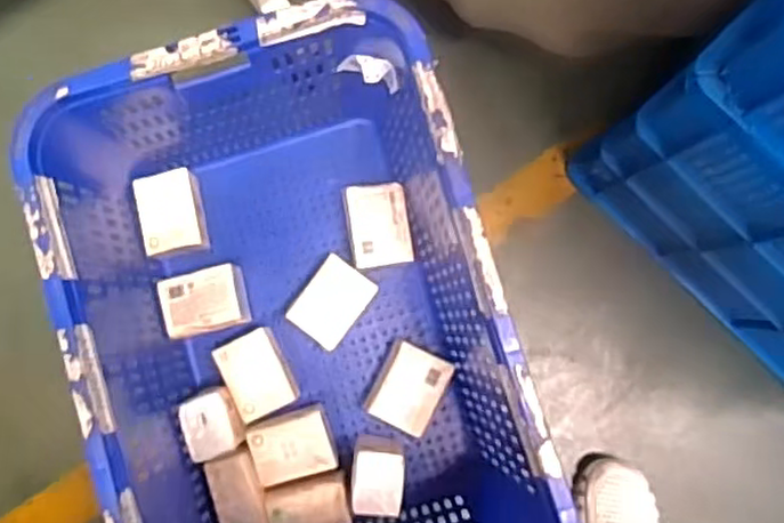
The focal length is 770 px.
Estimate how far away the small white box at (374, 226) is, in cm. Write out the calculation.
Opposite edges: (372, 184), (385, 267)
True size ≈ 12.7 cm
Size in the image = √((385 - 372)² + (267 - 184)²) = 84 px
Depth = focal length · true size / size in the image = 770 · 12.7 / 84 = 116.4 cm
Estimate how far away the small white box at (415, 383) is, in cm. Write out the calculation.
Opposite edges: (427, 352), (390, 426)
True size ≈ 12.5 cm
Size in the image = √((427 - 390)² + (426 - 352)²) = 83 px
Depth = focal length · true size / size in the image = 770 · 12.5 / 83 = 116.0 cm
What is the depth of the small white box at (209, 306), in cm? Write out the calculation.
Opposite edges: (161, 311), (245, 291)
True size ≈ 13.4 cm
Size in the image = √((245 - 161)² + (311 - 291)²) = 86 px
Depth = focal length · true size / size in the image = 770 · 13.4 / 86 = 120.0 cm
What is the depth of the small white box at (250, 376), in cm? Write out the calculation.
Opposite edges: (238, 337), (274, 413)
True size ≈ 12.9 cm
Size in the image = √((274 - 238)² + (413 - 337)²) = 84 px
Depth = focal length · true size / size in the image = 770 · 12.9 / 84 = 118.2 cm
